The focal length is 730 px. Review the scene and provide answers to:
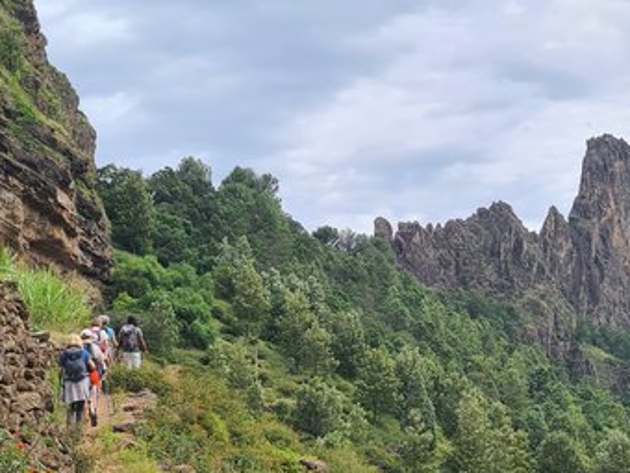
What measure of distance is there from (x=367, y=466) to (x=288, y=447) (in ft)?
32.8

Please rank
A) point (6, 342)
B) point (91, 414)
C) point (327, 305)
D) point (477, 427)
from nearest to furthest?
point (6, 342), point (91, 414), point (477, 427), point (327, 305)

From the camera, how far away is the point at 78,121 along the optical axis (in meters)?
69.2

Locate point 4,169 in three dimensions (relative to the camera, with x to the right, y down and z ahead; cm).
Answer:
(-1542, -320, 4153)

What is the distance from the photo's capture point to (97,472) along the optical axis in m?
13.9

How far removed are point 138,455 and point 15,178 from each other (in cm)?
2914

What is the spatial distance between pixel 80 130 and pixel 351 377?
31.9m

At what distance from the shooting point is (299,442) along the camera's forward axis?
27036 mm

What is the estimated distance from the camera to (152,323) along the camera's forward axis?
4129 centimetres

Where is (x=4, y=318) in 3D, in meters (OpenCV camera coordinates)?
(-4.79, 1.35, 12.62)

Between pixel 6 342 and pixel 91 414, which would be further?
pixel 91 414

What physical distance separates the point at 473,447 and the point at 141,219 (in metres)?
38.2

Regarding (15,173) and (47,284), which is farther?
(15,173)

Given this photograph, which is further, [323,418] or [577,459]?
[577,459]

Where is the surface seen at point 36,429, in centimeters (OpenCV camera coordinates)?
(-431, 309, 1236)

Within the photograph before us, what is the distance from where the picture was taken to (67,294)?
67.8ft

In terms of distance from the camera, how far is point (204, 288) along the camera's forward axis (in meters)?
62.0

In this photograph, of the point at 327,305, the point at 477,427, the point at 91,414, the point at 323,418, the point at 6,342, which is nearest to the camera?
the point at 6,342

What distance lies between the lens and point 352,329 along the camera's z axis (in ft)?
196

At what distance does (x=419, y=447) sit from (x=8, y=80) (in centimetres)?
3232

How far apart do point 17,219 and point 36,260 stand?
2.34 metres

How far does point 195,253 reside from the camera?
7541 centimetres

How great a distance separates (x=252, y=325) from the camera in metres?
55.8
